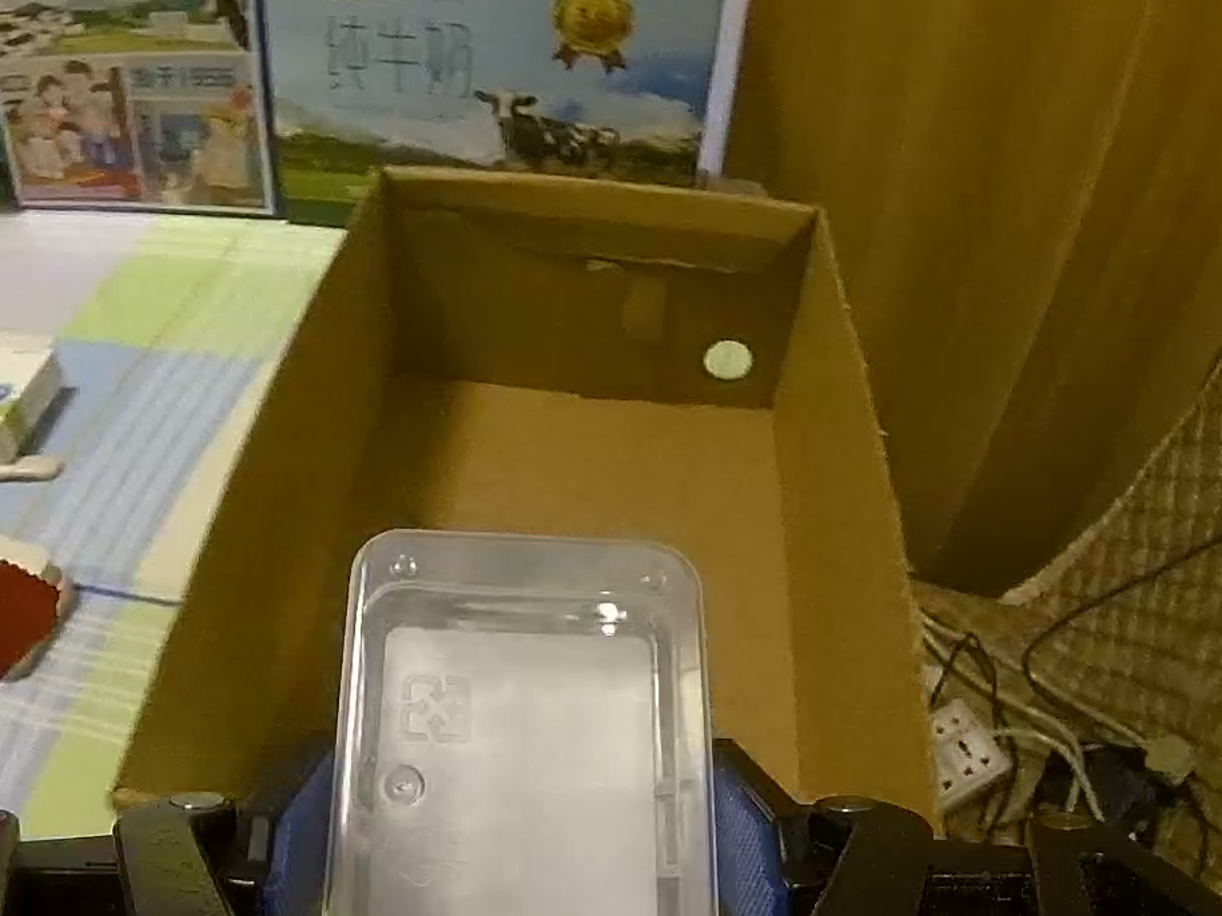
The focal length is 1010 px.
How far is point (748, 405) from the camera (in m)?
0.53
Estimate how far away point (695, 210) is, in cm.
44.6
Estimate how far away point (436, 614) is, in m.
0.14
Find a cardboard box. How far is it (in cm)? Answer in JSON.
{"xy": [496, 351], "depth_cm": 52.4}
